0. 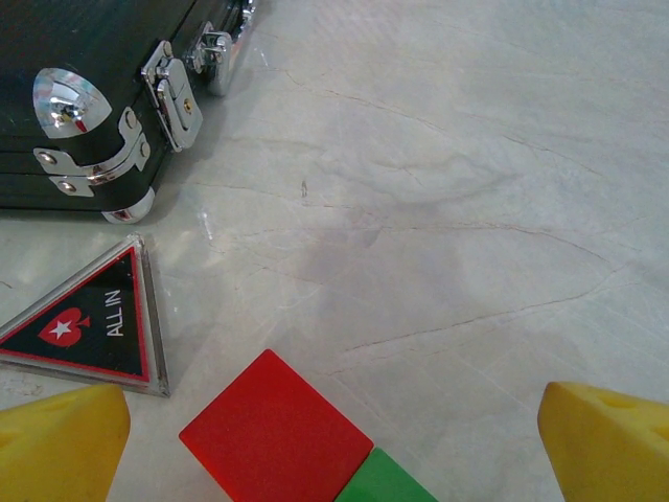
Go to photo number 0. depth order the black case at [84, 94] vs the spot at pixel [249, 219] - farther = The spot at pixel [249, 219]
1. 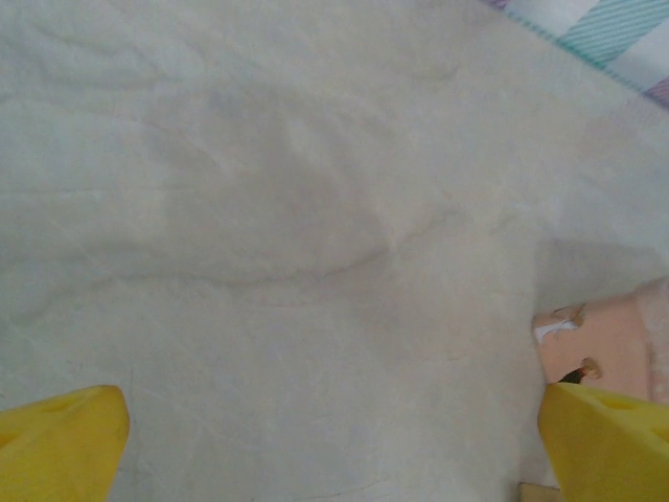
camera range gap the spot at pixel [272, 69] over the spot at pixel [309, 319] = 48 mm
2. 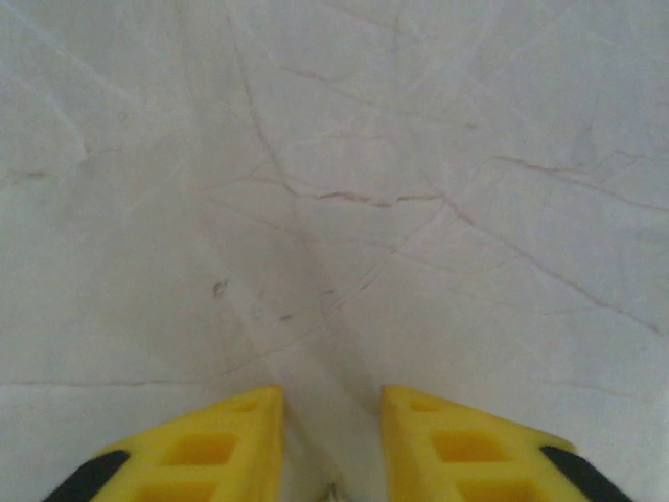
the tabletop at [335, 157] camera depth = 94 mm
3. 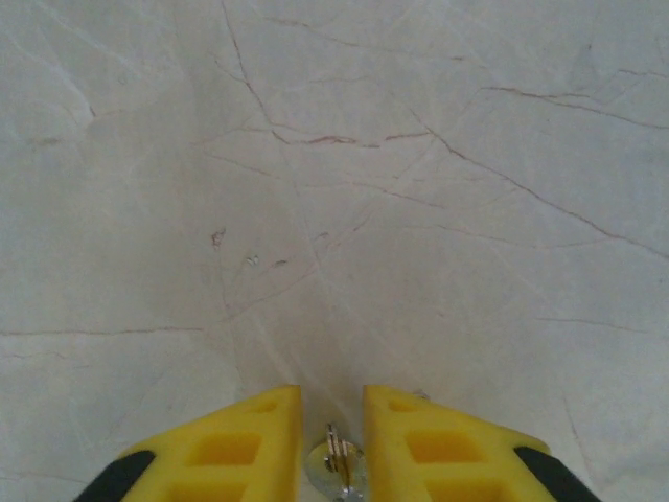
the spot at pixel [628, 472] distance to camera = 89 mm
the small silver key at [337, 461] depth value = 95 mm
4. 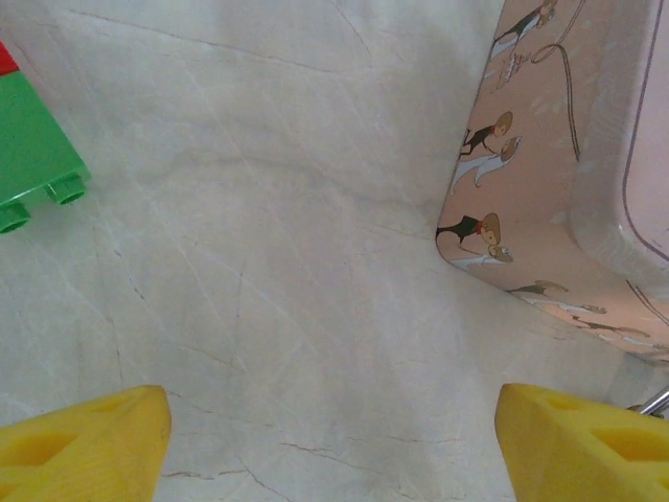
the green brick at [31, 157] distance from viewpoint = 107 mm
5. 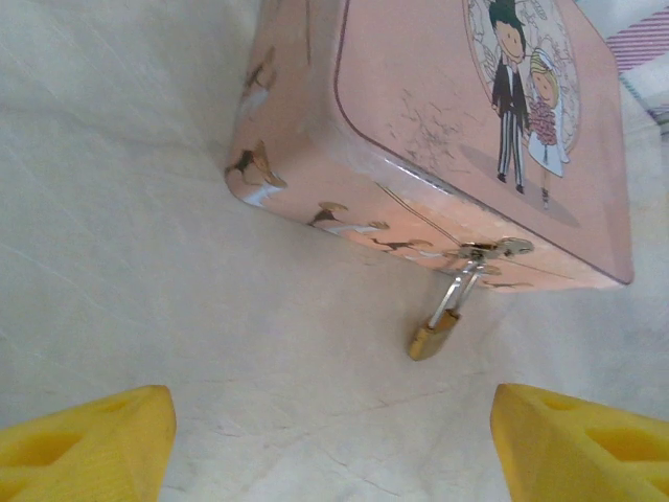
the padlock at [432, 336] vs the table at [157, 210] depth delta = 59 mm
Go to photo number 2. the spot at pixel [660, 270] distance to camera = 94 mm
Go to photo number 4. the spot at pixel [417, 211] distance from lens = 190 mm
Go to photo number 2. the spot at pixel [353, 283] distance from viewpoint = 94 mm
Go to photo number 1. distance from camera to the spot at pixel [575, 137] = 404 mm
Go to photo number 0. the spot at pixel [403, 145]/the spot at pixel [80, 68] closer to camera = The spot at pixel [80, 68]
